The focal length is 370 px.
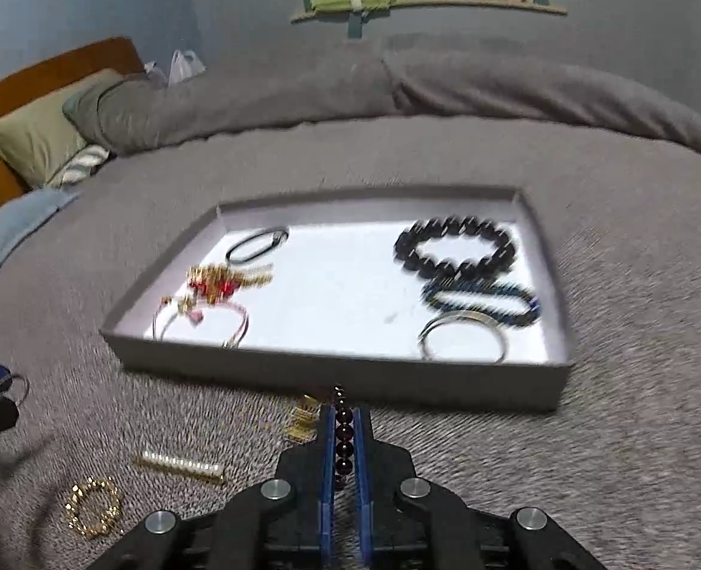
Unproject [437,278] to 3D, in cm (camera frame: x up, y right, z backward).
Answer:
(0.5, 6.0, -25.1)

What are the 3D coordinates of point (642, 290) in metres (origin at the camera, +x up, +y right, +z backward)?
(0.003, 0.210, -0.206)

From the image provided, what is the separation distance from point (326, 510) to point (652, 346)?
213 mm

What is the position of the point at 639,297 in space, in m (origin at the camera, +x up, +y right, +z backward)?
(-0.002, 0.203, -0.202)

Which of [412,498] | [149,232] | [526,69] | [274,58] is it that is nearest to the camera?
[412,498]

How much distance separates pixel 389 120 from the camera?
2.100ft

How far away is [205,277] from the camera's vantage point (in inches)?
11.29

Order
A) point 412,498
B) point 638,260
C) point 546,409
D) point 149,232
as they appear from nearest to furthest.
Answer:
point 412,498, point 546,409, point 638,260, point 149,232

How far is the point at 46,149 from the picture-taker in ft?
2.875

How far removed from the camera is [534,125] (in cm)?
53.9

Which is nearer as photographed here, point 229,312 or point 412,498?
point 412,498

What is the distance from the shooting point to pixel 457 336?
21.0cm

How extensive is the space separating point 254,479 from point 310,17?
2422mm

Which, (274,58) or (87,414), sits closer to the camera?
(87,414)

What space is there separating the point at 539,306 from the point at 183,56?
238.0 cm

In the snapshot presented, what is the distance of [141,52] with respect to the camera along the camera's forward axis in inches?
59.84

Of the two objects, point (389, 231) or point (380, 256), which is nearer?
point (380, 256)

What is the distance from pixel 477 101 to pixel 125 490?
72.3 centimetres

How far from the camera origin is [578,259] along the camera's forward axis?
0.806ft

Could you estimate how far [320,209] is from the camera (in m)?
0.338

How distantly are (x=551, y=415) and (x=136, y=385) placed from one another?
25.7 cm

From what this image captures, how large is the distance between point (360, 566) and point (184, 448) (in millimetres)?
113

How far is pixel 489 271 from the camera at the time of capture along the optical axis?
0.791ft
